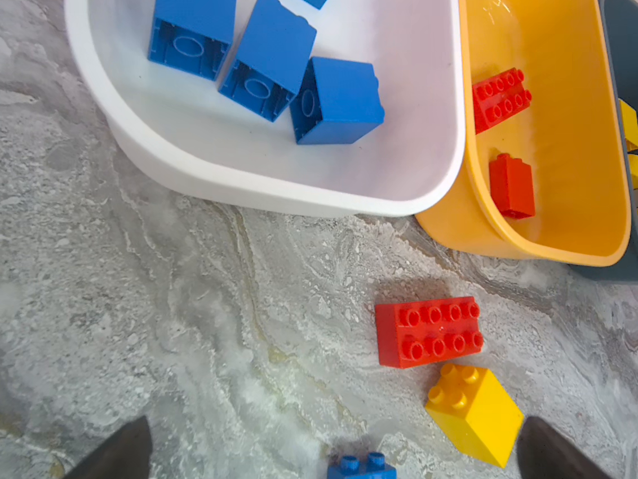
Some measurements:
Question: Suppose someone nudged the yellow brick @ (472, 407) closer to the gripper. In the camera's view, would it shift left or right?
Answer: left

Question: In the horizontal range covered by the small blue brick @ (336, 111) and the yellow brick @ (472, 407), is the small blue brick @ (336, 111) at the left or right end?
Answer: left

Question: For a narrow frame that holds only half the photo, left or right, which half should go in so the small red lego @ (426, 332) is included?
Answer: right

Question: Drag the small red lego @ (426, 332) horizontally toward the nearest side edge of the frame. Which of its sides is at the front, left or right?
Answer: right

